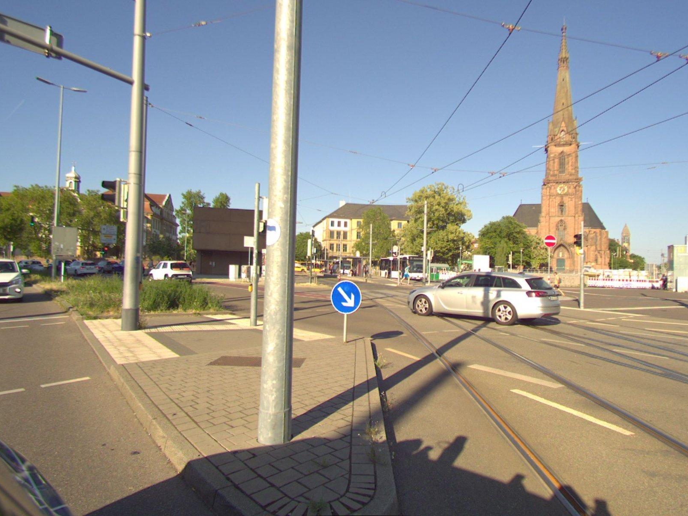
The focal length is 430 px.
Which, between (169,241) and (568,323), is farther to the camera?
(169,241)

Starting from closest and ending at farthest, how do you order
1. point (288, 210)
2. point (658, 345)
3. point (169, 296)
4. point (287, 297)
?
point (288, 210), point (658, 345), point (169, 296), point (287, 297)

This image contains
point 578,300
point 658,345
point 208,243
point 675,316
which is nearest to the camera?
point 658,345

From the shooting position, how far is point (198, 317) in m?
12.8

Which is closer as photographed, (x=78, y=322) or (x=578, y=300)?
(x=78, y=322)

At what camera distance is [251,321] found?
12.1 m

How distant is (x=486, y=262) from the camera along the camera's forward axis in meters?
63.5

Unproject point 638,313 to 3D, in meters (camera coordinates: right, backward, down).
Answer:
(12.29, -17.31, 2.23)

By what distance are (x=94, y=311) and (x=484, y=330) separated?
10.3 meters

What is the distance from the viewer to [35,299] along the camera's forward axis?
16.8m

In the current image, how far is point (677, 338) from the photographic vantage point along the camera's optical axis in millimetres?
9959

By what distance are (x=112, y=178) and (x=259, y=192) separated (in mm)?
3221

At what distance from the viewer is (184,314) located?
1299 cm

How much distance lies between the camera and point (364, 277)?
52648mm

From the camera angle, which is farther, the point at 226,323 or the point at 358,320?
the point at 358,320

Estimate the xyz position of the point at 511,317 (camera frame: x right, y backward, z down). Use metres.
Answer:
(4.62, -11.59, 1.58)

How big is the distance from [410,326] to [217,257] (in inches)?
1773

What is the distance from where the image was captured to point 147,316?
39.2 ft

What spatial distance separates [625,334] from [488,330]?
3392mm

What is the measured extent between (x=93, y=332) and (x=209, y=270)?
4494 centimetres

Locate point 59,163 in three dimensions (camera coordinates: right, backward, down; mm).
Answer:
(-17727, -27670, -5759)

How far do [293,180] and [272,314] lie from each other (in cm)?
1131

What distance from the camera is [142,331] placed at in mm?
9507
